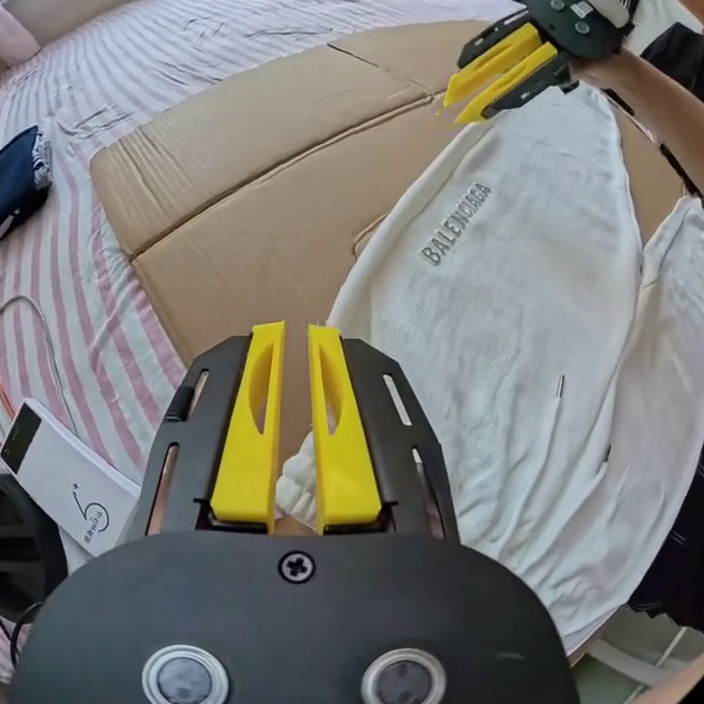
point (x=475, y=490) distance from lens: 11.1 in
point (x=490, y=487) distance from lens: 11.2 in
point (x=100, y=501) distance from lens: 9.6 in
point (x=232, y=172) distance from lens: 14.7 in
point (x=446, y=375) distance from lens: 12.3 in
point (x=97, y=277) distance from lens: 12.8 in
